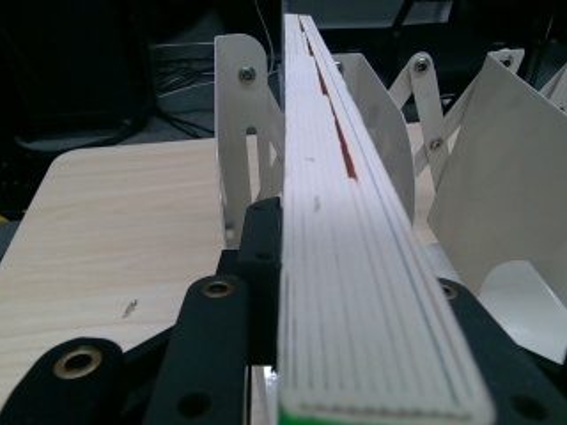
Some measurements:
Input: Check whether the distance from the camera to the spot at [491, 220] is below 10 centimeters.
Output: No
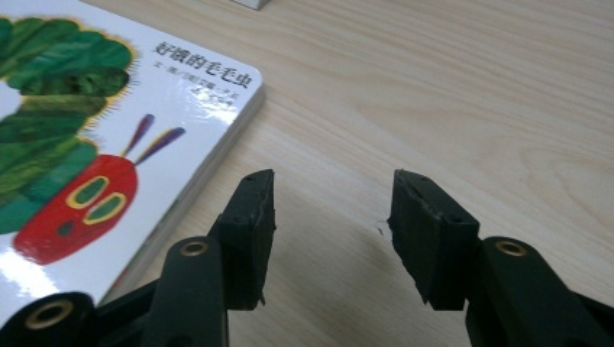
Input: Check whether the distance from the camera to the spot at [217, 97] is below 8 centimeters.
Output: No
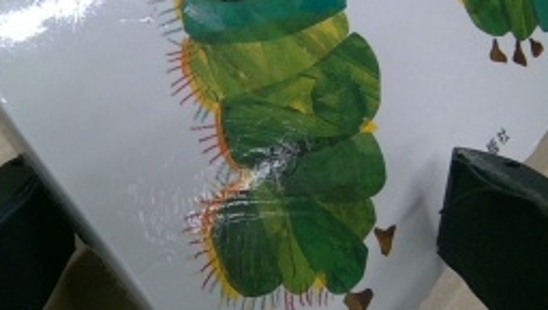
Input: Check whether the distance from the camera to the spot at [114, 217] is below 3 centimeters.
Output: No
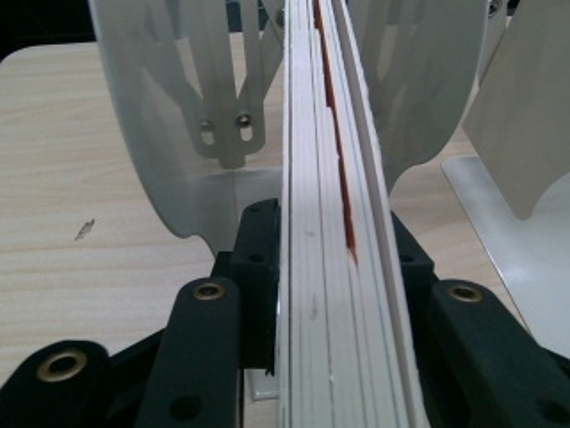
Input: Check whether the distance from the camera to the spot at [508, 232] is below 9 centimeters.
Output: No
